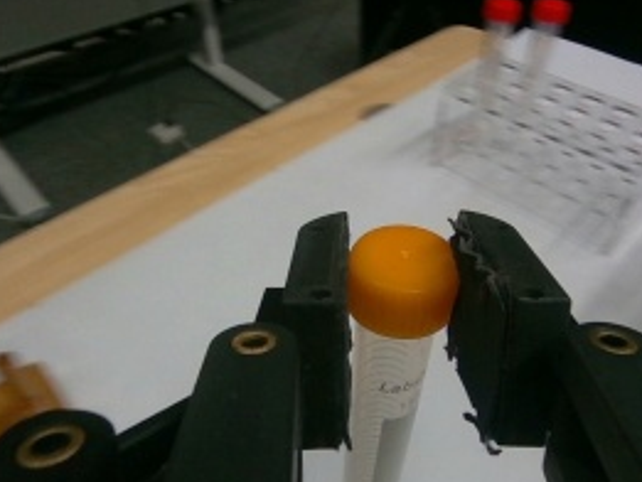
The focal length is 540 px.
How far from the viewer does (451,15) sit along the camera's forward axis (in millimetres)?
1513

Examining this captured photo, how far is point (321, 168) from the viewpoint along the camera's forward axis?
1.456ft

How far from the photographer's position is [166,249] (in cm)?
38.0

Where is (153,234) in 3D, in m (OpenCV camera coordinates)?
(-0.129, -0.005, 0.421)

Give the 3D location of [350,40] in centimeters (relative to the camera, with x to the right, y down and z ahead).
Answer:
(11.6, -77.4, 205.7)

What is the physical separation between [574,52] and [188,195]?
452 millimetres

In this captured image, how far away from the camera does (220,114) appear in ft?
5.556

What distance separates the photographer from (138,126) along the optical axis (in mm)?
1656

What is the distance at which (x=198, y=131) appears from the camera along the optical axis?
5.341 ft

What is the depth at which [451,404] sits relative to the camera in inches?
11.27

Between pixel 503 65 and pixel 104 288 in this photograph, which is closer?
pixel 104 288

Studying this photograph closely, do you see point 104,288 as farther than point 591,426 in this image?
Yes

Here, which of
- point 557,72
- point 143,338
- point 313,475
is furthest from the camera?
point 557,72

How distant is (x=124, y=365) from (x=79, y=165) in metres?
1.358

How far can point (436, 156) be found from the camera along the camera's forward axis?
1.423 ft

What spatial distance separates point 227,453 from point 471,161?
1.315 ft

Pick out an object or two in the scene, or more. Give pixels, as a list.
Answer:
- clear plastic tube (387, 414)

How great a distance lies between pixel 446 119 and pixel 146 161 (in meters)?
1.270
